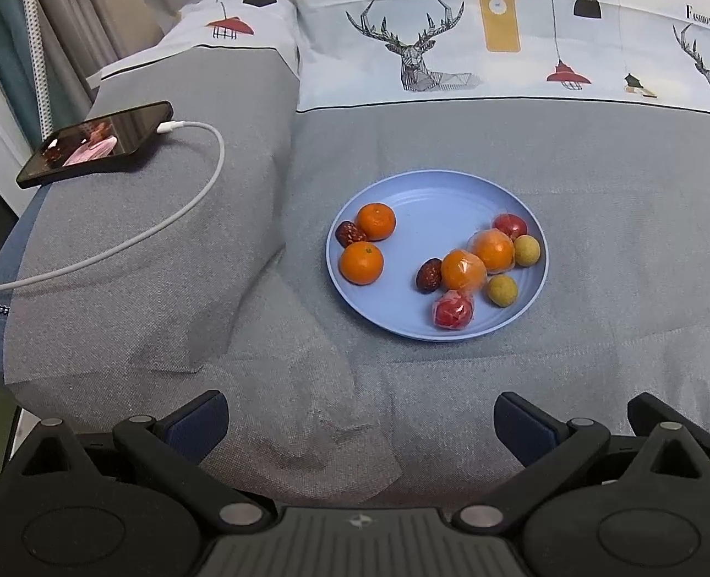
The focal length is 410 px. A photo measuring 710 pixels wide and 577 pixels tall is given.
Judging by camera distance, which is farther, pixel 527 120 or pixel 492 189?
pixel 527 120

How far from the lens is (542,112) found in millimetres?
490

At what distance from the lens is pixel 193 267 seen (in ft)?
0.822

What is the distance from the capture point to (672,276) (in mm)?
315

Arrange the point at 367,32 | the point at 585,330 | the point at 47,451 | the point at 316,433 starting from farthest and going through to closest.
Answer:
the point at 367,32 > the point at 585,330 > the point at 316,433 > the point at 47,451

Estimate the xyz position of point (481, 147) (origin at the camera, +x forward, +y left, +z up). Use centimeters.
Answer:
(45.7, -15.2, 17.1)

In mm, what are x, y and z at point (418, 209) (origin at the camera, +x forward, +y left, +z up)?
(398, -62, 78)

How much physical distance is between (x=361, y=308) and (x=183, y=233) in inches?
6.07

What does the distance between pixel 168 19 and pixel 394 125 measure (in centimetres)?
52.7

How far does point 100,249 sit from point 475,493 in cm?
30.2

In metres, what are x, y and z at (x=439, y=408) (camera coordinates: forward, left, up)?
(0.288, -0.062, -0.088)

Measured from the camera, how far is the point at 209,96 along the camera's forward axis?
34.5 cm

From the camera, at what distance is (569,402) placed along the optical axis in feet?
0.892

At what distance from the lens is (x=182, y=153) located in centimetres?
28.9

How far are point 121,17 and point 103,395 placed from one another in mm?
982

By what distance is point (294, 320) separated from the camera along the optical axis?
324 millimetres

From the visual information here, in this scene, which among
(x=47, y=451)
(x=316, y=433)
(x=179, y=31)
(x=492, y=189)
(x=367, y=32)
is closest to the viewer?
(x=47, y=451)

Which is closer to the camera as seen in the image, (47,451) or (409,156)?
(47,451)

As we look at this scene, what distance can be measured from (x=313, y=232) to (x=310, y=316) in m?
0.109

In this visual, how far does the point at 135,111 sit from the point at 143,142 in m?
0.062

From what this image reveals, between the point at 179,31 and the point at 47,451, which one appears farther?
the point at 179,31

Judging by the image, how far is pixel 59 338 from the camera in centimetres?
19.1

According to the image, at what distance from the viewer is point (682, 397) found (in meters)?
0.248
